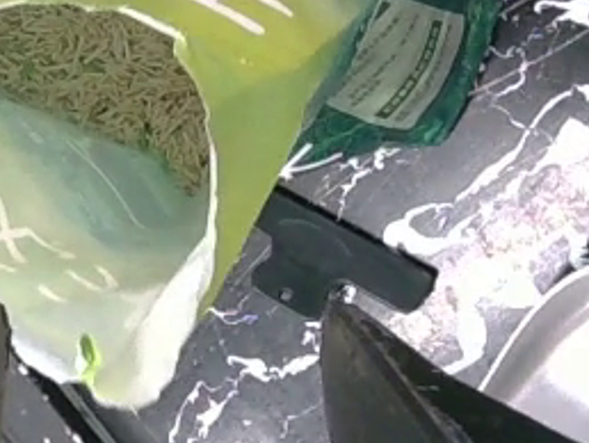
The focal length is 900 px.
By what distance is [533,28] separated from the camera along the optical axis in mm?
344

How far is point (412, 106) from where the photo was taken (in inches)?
12.82

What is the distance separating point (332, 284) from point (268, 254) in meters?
0.038

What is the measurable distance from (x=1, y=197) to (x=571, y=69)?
232 millimetres

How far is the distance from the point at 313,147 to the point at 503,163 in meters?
0.084

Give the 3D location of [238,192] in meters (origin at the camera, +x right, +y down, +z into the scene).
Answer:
(-0.011, -0.005, 0.167)

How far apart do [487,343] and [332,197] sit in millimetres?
88

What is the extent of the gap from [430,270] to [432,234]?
0.050 feet

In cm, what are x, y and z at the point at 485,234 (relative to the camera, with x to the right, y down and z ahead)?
(7.5, 0.5, 36.9)

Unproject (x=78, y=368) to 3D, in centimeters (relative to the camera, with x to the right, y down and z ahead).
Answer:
(-4.2, 2.9, 17.0)

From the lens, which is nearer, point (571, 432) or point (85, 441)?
point (571, 432)

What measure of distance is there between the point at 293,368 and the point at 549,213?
0.137 metres

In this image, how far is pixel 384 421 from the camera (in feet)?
0.355

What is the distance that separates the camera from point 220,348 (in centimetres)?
43.6

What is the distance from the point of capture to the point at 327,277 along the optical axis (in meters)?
0.389

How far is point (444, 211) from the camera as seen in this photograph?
374mm

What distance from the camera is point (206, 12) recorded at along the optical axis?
0.179 meters

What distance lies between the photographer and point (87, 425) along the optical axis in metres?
0.495

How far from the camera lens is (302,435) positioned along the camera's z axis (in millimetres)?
427
